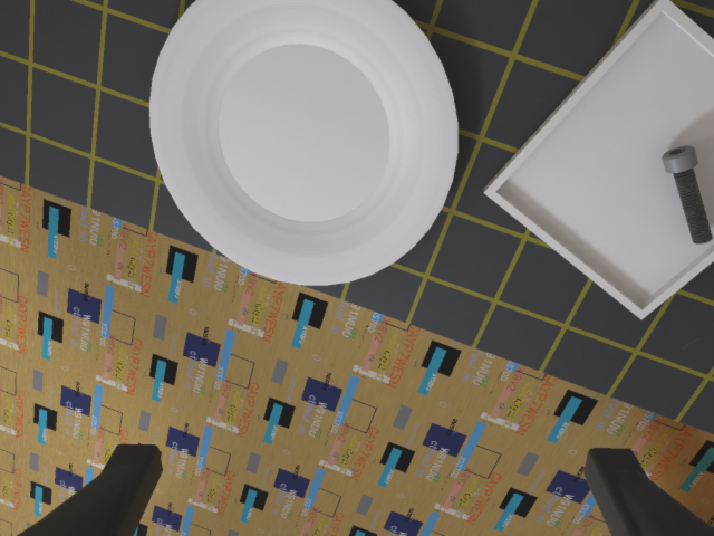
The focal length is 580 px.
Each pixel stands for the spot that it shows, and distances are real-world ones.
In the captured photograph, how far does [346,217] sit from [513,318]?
147mm

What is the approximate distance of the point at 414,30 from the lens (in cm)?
35.7

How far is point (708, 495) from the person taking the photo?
1479mm

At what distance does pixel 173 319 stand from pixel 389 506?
2.696 feet

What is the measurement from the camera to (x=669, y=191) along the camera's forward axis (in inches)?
14.92

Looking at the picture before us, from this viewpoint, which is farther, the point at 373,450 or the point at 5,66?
the point at 373,450

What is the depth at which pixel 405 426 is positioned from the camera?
1.575 metres

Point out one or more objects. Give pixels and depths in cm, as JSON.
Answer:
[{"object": "plate", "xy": [304, 133], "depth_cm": 40.9}, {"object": "bolt", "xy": [688, 191], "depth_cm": 36.3}, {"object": "tray", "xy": [617, 166], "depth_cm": 37.9}]

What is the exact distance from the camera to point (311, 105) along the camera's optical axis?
1.313 feet

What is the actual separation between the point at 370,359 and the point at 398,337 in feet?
0.330

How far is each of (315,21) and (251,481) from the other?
64.73 inches

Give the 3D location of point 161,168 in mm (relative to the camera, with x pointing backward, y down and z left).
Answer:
(-428, -73, 143)

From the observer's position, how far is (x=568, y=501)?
157.3 centimetres

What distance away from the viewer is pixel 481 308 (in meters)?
0.443

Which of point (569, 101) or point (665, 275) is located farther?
point (665, 275)

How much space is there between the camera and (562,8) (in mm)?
351

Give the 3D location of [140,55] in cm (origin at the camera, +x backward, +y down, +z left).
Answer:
(-41.4, -15.0, 15.4)

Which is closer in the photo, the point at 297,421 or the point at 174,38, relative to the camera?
the point at 174,38
